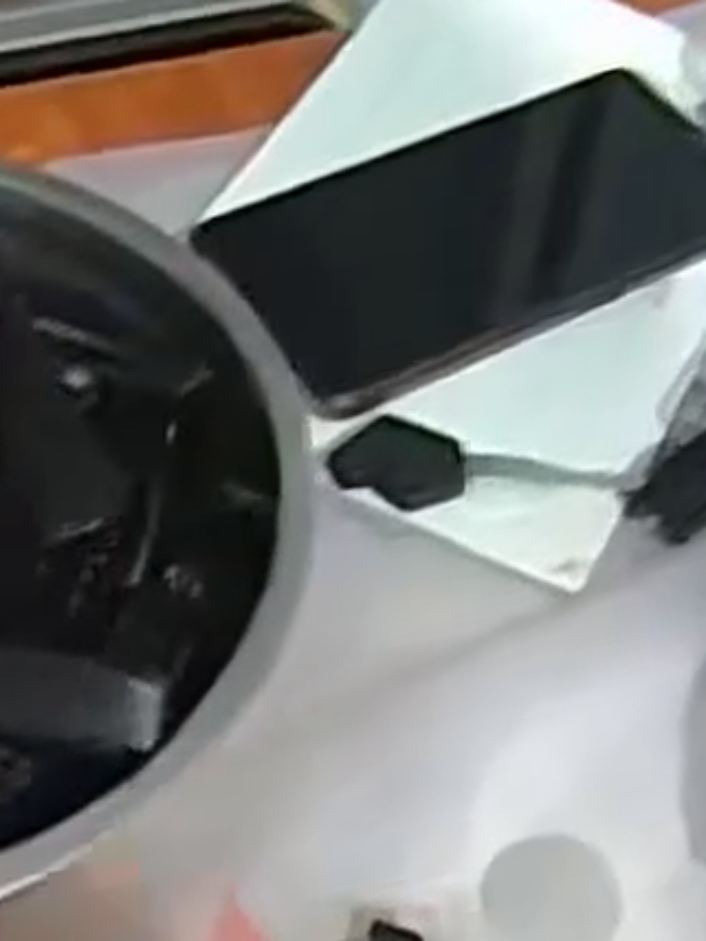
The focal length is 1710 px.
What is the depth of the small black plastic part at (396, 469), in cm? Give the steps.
Opposite edges: (337, 445), (464, 493)
Physical size ≈ 3.6 cm
Size in pixels = √((464 - 337)² + (493 - 445)²) = 136 px
Depth = focal length × physical size / size in pixels = 1710 × 3.6 / 136 = 45.3 cm
